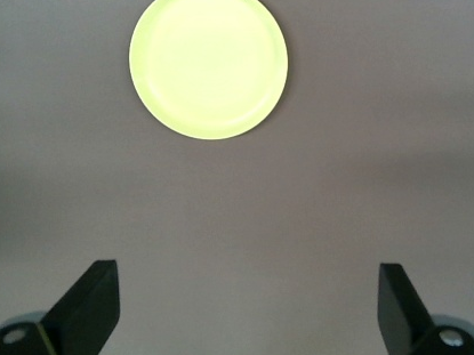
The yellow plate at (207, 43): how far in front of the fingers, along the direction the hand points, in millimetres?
It's 371 millimetres.

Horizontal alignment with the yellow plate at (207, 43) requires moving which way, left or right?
Going by the photo, left.

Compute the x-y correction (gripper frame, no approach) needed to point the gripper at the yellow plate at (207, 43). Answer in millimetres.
Move the gripper 74 millimetres to the left and 100 millimetres up.

